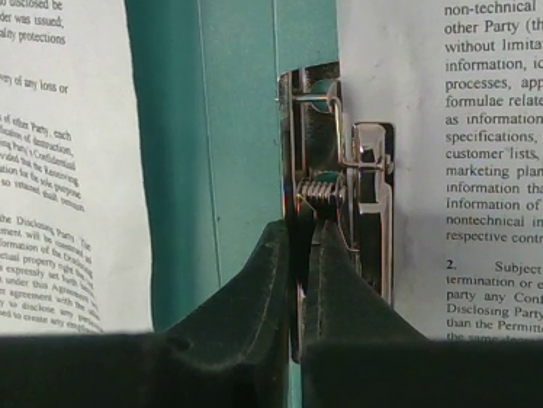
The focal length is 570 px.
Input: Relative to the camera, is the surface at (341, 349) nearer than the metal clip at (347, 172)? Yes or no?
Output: yes
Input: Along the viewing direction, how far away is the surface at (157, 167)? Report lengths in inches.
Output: 6.7 in
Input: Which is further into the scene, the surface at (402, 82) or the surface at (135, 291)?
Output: the surface at (135, 291)
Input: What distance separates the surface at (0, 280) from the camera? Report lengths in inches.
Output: 8.0 in
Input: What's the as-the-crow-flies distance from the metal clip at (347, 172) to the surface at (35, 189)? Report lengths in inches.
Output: 4.0 in
